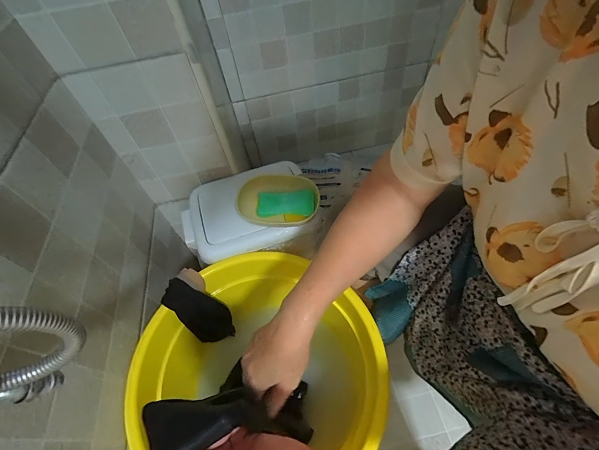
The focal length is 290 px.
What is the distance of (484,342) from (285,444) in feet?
0.893

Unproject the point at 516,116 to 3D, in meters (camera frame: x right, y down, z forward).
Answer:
(0.177, -0.088, 0.240)

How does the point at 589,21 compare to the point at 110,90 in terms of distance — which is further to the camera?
the point at 110,90

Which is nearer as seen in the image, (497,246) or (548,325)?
(548,325)

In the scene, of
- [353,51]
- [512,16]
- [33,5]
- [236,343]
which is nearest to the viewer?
[512,16]

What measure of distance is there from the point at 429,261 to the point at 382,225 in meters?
0.116

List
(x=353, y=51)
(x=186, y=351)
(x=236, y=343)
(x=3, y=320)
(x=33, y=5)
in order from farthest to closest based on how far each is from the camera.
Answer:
(x=353, y=51)
(x=236, y=343)
(x=186, y=351)
(x=33, y=5)
(x=3, y=320)

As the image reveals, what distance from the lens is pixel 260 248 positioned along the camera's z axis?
555 mm

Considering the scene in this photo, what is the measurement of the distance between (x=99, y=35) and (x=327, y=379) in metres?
0.652

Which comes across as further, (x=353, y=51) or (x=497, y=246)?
(x=353, y=51)

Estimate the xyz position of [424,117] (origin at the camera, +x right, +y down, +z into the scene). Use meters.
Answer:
(0.126, -0.107, 0.295)

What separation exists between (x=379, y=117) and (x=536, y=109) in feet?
3.110

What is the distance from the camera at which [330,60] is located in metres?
0.898

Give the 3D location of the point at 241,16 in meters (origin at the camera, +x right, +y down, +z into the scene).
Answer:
(-0.149, -0.539, 0.761)

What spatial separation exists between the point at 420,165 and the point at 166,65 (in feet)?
1.356

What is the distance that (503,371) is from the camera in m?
0.370

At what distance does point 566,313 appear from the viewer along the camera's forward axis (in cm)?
22.3

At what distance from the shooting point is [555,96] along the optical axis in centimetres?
20.2

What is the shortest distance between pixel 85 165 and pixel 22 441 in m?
0.340

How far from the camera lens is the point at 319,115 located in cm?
101.8

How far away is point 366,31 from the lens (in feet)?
2.885

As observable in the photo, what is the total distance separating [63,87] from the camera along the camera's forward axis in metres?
0.453

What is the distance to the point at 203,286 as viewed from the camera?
539 millimetres
